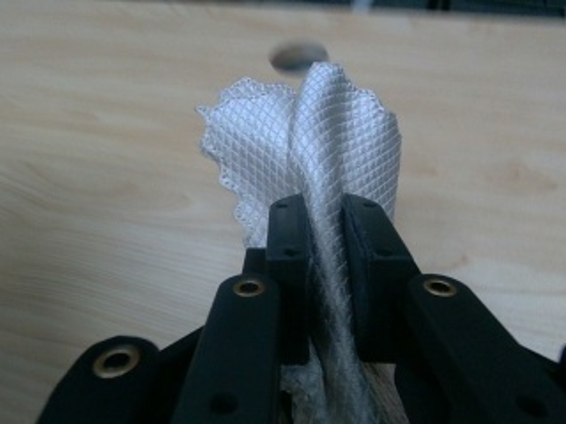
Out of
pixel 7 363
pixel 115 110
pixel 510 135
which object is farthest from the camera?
pixel 115 110

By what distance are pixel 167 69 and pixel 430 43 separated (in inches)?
8.33

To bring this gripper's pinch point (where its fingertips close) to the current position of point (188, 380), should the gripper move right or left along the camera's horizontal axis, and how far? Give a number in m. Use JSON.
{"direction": "left", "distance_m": 0.021}

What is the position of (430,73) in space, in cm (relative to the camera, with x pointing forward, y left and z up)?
(27.8, -10.7, 10.1)

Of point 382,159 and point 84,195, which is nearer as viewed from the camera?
point 382,159

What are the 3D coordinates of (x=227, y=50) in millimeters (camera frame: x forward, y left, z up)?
(323, 47, 136)

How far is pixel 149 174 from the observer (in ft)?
0.814

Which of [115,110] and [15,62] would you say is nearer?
[115,110]

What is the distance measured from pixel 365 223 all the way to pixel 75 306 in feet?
0.575

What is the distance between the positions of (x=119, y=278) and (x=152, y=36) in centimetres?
24.4

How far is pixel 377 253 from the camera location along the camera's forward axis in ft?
0.249

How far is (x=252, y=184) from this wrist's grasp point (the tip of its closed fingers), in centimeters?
2.5

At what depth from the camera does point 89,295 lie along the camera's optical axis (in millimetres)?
201

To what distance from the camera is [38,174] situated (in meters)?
0.260

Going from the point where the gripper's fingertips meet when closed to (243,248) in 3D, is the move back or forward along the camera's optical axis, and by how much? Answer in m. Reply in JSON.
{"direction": "forward", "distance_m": 0.096}

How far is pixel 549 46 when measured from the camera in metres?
0.281

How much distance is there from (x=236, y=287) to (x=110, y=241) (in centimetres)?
17.6

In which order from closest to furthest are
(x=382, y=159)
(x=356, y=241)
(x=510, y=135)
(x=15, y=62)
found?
(x=356, y=241) → (x=382, y=159) → (x=510, y=135) → (x=15, y=62)

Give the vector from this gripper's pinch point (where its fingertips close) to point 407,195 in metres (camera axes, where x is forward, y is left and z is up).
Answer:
(0.105, -0.061, 0.016)

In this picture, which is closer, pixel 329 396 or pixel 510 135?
pixel 329 396

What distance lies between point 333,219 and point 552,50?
0.285m

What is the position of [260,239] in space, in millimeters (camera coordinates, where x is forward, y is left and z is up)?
(106, 6, -8)

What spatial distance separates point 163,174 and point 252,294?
196mm

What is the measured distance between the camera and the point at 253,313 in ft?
0.205

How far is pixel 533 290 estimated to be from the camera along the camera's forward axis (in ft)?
0.586

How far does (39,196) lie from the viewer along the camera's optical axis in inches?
9.71

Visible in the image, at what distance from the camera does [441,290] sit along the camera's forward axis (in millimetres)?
71
